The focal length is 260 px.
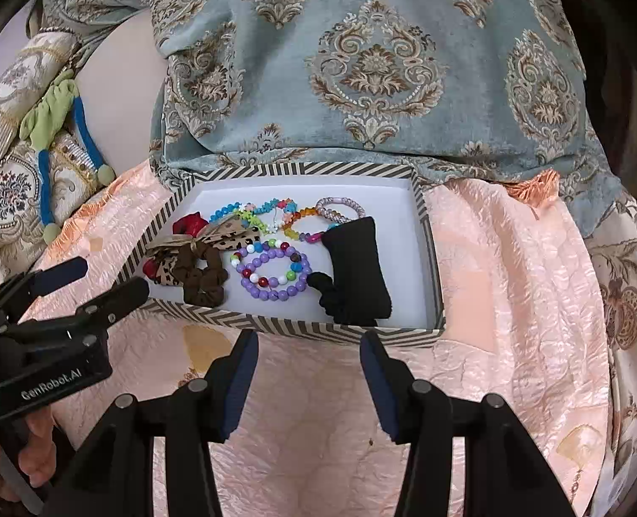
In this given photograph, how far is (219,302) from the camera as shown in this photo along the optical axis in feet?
0.75

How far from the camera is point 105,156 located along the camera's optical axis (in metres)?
0.60

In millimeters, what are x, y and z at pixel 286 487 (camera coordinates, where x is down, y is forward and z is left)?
(152, 120, 19)

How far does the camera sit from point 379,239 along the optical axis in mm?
274

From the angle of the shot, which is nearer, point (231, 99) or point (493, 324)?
point (493, 324)

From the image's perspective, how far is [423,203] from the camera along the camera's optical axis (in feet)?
0.84

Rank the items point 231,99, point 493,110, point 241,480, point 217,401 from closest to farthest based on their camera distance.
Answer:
point 217,401
point 241,480
point 493,110
point 231,99

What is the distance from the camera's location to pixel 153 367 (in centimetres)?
19.1

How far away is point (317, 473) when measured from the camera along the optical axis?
0.13 meters

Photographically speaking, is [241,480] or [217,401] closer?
[217,401]

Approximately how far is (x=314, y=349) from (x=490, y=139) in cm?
38.0

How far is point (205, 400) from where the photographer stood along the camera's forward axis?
0.217 feet

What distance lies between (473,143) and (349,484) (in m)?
0.43

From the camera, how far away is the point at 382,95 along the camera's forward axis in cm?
32.8

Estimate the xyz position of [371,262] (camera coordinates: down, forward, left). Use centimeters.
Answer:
(0.4, 21.1, -4.4)

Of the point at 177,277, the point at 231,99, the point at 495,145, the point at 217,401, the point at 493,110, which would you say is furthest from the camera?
the point at 231,99

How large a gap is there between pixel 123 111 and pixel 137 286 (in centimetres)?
70.7

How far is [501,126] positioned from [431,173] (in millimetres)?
153

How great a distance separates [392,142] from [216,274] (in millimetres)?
307

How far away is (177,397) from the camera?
63mm

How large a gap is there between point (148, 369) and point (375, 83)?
1.528ft

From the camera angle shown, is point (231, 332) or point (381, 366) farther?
point (231, 332)

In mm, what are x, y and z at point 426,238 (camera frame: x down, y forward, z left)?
(-20, 235, -106)
